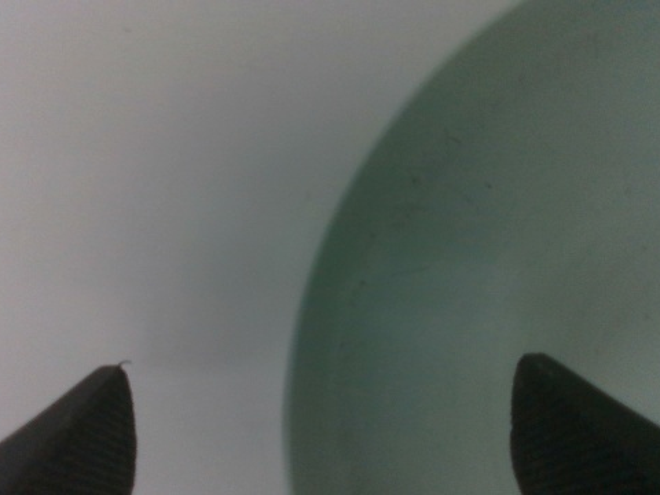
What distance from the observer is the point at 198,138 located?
14.4cm

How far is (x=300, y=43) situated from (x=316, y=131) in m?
0.021

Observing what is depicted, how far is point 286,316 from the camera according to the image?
0.143m

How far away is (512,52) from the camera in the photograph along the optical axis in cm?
14.0

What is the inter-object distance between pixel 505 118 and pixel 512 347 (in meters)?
0.051

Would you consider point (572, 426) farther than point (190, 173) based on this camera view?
No

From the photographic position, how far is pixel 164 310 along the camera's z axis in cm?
14.3

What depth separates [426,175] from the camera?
139 mm

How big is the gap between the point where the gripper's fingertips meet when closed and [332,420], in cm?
2.3

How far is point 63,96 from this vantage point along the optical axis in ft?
0.476

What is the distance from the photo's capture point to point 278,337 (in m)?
0.143

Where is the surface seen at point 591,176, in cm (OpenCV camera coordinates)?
(5.8, -1.6, 14.1)

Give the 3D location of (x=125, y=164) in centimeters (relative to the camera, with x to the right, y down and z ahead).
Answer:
(-4.8, -1.9, 14.4)

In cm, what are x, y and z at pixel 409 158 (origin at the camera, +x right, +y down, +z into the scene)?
(1.8, -2.0, 14.0)

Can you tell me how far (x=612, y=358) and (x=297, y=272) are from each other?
0.237ft

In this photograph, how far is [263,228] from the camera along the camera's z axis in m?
0.143

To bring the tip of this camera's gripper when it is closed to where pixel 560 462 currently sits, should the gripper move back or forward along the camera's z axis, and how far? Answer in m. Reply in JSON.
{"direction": "back", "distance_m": 0.018}

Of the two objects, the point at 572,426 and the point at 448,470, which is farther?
the point at 448,470

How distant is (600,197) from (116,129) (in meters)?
0.111

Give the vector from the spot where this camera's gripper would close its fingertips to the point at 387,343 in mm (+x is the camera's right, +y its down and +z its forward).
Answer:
(13, -8, 20)

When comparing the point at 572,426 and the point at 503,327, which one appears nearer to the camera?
the point at 572,426

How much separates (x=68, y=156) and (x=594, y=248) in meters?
0.122

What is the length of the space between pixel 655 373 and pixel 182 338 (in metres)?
0.106

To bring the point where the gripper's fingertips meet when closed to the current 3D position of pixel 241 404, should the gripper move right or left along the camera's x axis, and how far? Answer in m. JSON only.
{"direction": "left", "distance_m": 0.020}

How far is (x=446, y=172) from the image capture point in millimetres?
138
